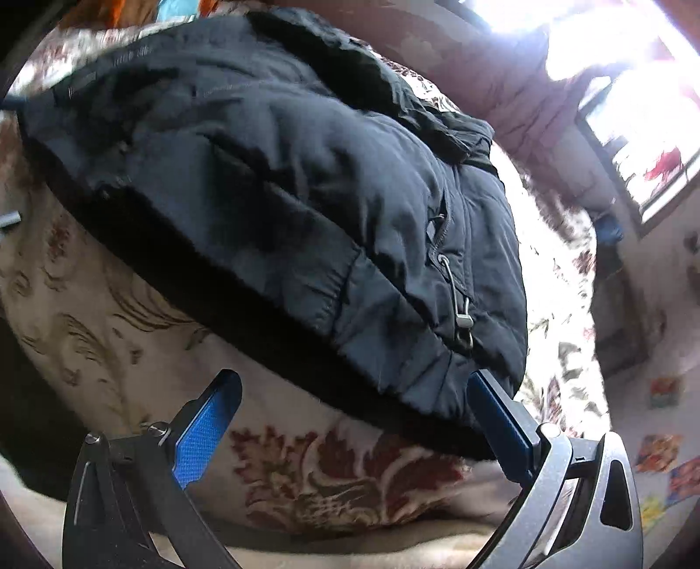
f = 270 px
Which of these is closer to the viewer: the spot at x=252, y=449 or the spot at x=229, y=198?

the spot at x=229, y=198

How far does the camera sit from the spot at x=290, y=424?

about 14.2 centimeters

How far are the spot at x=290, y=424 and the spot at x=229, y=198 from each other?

about 12.5 centimeters

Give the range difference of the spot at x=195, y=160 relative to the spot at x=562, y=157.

about -82.5 centimeters

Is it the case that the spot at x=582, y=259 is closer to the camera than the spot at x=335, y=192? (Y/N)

N

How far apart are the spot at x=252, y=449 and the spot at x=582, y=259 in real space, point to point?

about 121.8 centimeters

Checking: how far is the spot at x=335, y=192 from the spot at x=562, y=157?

about 149.9 centimeters

